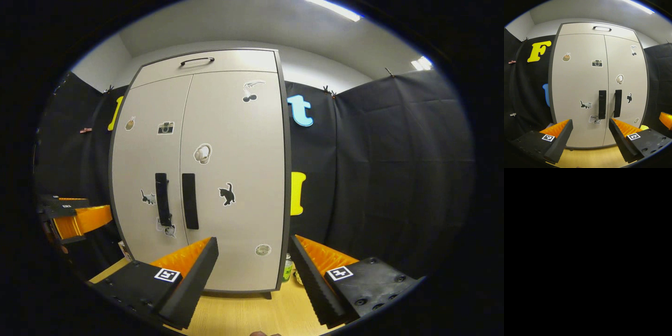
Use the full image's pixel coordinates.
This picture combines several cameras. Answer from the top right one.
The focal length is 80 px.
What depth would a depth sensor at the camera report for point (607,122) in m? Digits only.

0.323

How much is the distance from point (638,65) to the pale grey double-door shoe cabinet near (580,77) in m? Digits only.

0.321

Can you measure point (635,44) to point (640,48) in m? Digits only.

0.037

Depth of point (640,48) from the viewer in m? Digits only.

0.346

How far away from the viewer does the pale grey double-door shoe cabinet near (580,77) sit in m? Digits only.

0.323

